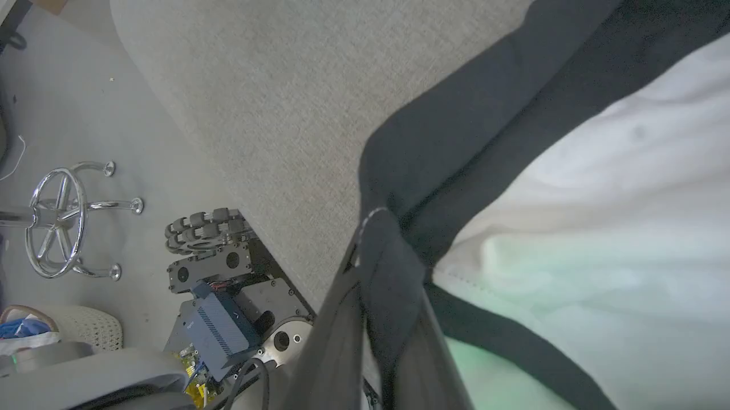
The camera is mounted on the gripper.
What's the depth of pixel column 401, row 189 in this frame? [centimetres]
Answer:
About 13.1 cm from the camera.
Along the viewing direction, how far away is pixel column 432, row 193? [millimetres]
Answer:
Approximately 138 mm.
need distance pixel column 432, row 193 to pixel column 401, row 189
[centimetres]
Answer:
Somewhere around 1.8 cm.
